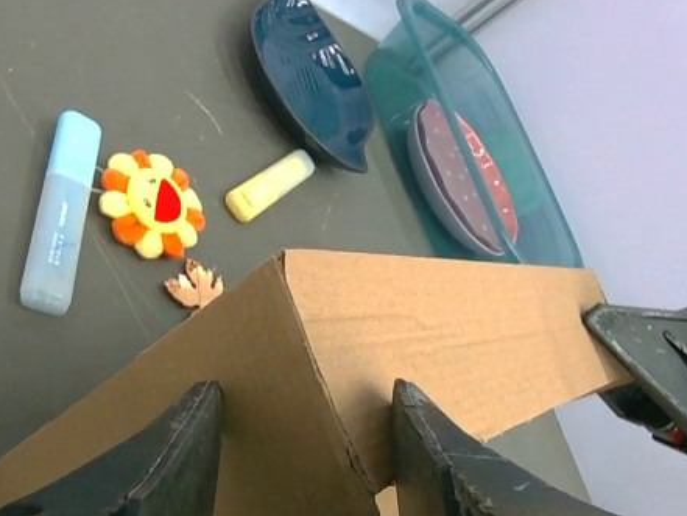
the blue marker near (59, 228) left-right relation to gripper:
Left.
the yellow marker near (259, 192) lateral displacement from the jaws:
Left by 33 mm.
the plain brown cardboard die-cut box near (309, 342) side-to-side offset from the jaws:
Right by 1 mm.
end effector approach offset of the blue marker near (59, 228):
142 mm.
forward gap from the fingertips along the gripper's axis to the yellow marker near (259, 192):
262 mm.
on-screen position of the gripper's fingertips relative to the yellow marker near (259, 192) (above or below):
Below.
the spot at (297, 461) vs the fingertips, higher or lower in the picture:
Lower.
